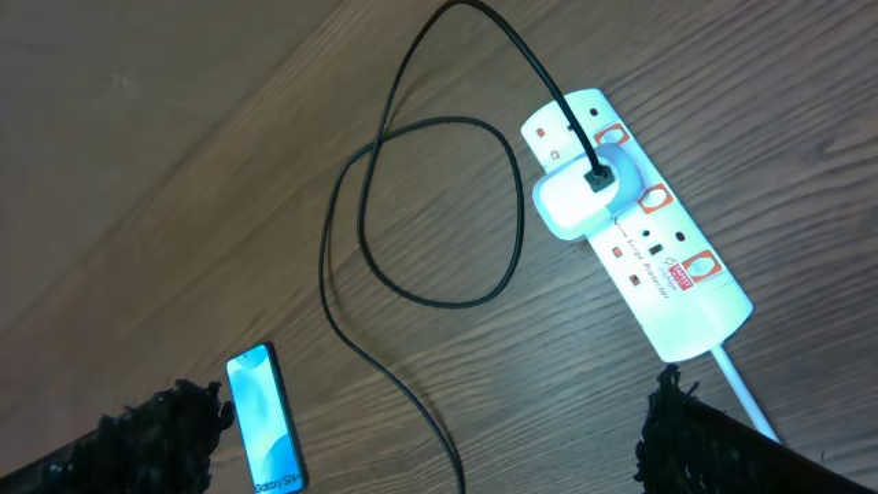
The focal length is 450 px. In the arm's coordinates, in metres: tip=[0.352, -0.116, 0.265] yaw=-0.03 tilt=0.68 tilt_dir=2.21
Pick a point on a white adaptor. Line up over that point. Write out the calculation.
White adaptor: at (690, 303)
Spot straight below the gripper: (597, 318)
Offset right in the picture ≈ 0.062 m
Offset up in the picture ≈ 0.014 m
Picture right, in the arm's axes = (cos(yaw), sin(yaw)) = (cos(-0.03), sin(-0.03)) = (1.000, -0.030)
Picture up, in the arm's axes = (-sin(yaw), cos(yaw)) = (0.030, 1.000)
Move = offset right * picture right + offset up * picture up = 0.062 * (1.000, -0.030) + 0.014 * (0.030, 1.000) = (0.062, 0.012) m
Goal = tip + move = (0.352, -0.116) + (0.062, 0.012) = (0.414, -0.104) m
Distance to move = sqrt(0.062^2 + 0.012^2) = 0.063 m
Lined up already (within 0.02 m)? 0.063 >= 0.02, so no
